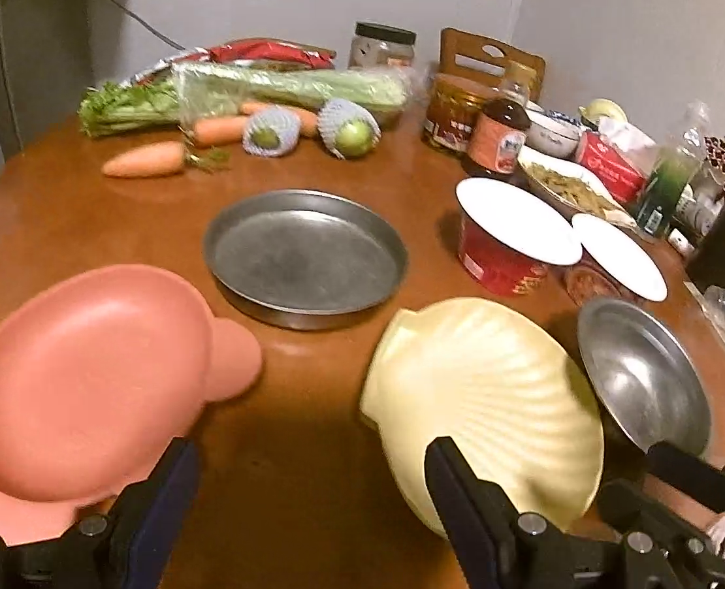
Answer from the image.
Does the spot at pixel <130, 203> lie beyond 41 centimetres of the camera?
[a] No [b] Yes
[a]
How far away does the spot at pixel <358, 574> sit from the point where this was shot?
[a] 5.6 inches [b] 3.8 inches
[a]
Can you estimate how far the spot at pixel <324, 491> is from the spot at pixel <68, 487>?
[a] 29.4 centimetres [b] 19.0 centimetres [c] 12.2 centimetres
[c]
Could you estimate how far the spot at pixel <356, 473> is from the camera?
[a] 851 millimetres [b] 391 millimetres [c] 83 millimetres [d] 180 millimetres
[d]
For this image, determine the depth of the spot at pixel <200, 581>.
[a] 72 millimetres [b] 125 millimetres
[b]
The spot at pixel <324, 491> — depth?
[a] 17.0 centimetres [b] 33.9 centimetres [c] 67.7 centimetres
[a]
